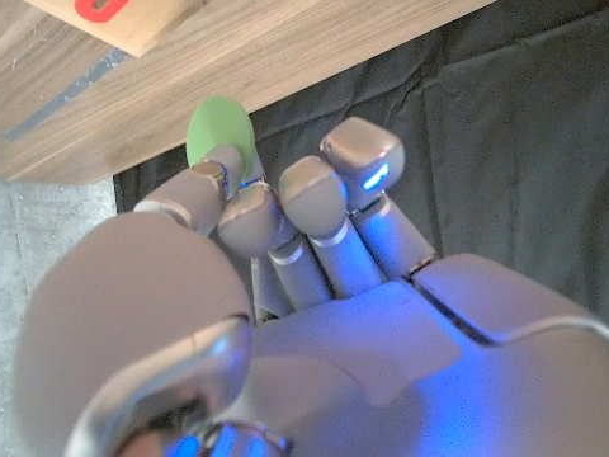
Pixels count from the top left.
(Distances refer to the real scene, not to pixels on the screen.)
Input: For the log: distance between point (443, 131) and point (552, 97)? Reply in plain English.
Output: approx 5.5 inches
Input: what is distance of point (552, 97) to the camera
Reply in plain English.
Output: It's roughly 17.2 inches from the lens.
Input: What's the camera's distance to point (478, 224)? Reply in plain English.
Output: 18.7 inches from the camera.
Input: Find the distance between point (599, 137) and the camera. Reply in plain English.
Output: It's 16.8 inches away.
